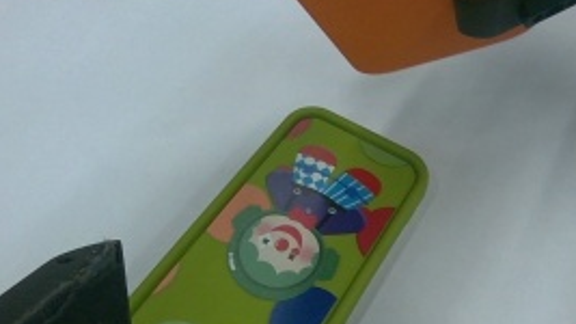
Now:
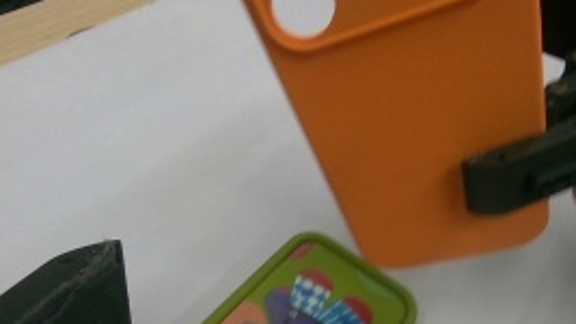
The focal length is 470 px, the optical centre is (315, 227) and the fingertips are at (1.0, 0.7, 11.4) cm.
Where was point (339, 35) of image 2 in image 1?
out of view
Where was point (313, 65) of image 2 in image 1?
out of view
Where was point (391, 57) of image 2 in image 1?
out of view
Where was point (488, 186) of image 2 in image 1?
[480, 15]
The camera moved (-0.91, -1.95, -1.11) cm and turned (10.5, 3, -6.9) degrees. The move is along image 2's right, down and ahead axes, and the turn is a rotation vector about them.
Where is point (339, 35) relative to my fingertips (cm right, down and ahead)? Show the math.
Same point in image 1: out of view, so can't triangulate
Depth ≈ 12.7 cm
Right of the camera = (x − centre x) × depth ÷ focal length = (339 − 315) × 12.7 ÷ 470 = 0.6 cm
Down from the camera = (y − centre y) × depth ÷ focal length = (35 − 227) × 12.7 ÷ 470 = -5.2 cm
From the fingertips = (right, down, depth) − fingertips = (0.6, -5.2, 12.7) − (1.0, 0.7, 11.4) = (-0.4, -5.9, 1.3) cm
Is that point where the fingertips would close? no
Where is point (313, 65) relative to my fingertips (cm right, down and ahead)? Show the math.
Same point in image 1: out of view, so can't triangulate
Depth ≈ 13.4 cm
Right of the camera = (x − centre x) × depth ÷ focal length = (313 − 315) × 13.4 ÷ 470 = -0.1 cm
Down from the camera = (y − centre y) × depth ÷ focal length = (65 − 227) × 13.4 ÷ 470 = -4.6 cm
From the fingertips = (right, down, depth) − fingertips = (-0.1, -4.6, 13.4) − (1.0, 0.7, 11.4) = (-1.1, -5.3, 2.0) cm
Is that point where the fingertips would close? no
